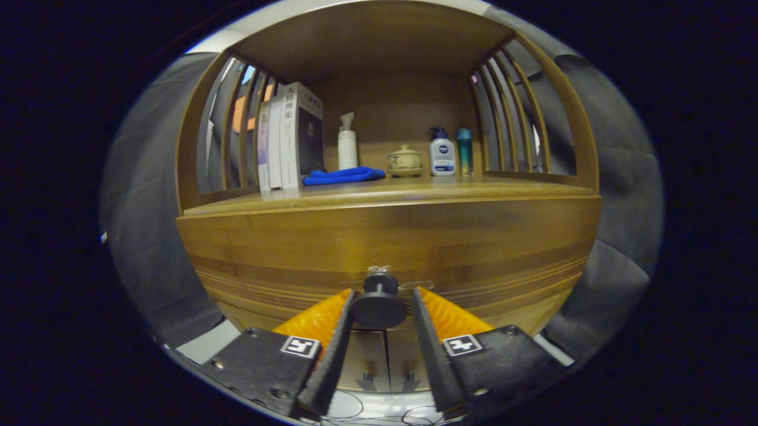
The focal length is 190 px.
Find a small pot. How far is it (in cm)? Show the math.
Pixel: (404, 158)
Opposite edges: (388, 157), (420, 155)
Size in pixels = sqrt((420 - 388)^2 + (157 - 155)^2) = 32 px
Actual size: about 7.0 cm
Depth = focal length * actual size / size in pixels = 190 * 7.0 / 32 = 41.6 cm
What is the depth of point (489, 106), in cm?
34.2
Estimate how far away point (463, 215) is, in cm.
12.6
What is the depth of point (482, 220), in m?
0.13
